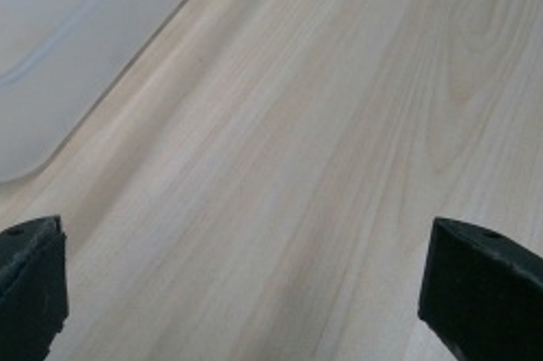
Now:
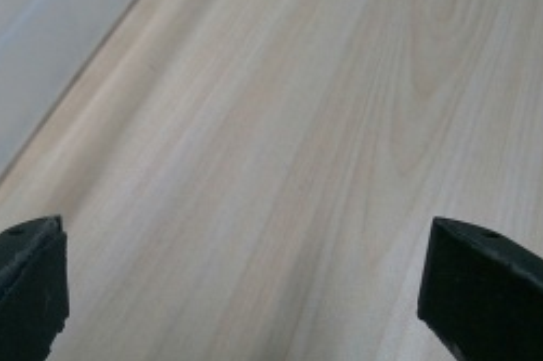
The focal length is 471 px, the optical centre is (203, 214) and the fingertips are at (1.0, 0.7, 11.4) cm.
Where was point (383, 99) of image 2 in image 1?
[420, 101]
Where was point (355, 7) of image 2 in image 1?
[395, 16]
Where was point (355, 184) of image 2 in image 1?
[392, 178]
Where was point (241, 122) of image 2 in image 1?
[284, 114]
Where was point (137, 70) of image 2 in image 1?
[186, 61]
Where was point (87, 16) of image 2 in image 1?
[147, 6]
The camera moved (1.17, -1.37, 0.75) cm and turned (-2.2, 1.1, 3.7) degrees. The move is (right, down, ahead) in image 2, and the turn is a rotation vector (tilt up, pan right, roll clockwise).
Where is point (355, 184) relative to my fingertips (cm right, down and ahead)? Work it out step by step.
In image 1: (392, 178)
Lens distortion: small
Without the rotation = (392, 178) rotated by (2.2, -1.1, -3.7) degrees = (379, 148)
Parallax in y = 148 - 184 = -36 px
Pixels from centre = 148 - 214 = -66 px
Depth = (focal length * move down - pixels from centre * move ahead) / parallax = (471 * (-1.37) - (-66) * 0.75) / (-36) = (-645.27 - (-49.5)) / (-36) = -595.77 / (-36) = 16.5 cm
Right of the camera = (x - centre x) * depth / focal length = (355 - 203) * 16.5 / 471 = 5.3 cm
Down from the camera = (y - centre y) * depth / focal length = (184 - 214) * 16.5 / 471 = -1.1 cm
Offset = (right, down, depth) - fingertips = (5.3, -1.1, 16.5) - (1.0, 0.7, 11.4) = (4.3, -1.8, 5.1) cm
Between the fingers? no
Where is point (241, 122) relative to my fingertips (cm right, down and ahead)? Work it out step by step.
In image 1: (284, 114)
Lens distortion: small
Without the rotation = (284, 114) rotated by (2.2, -1.1, -3.7) degrees = (268, 90)
Parallax in y = 90 - 122 = -32 px
Pixels from centre = 90 - 214 = -124 px
Depth = (focal length * move down - pixels from centre * move ahead) / parallax = (471 * (-1.37) - (-124) * 0.75) / (-32) = (-645.27 - (-93)) / (-32) = -552.27 / (-32) = 17.3 cm
Right of the camera = (x - centre x) * depth / focal length = (241 - 203) * 17.3 / 471 = 1.4 cm
Down from the camera = (y - centre y) * depth / focal length = (122 - 214) * 17.3 / 471 = -3.4 cm
Offset = (right, down, depth) - fingertips = (1.4, -3.4, 17.3) - (1.0, 0.7, 11.4) = (0.4, -4.1, 5.9) cm
Between the fingers? no
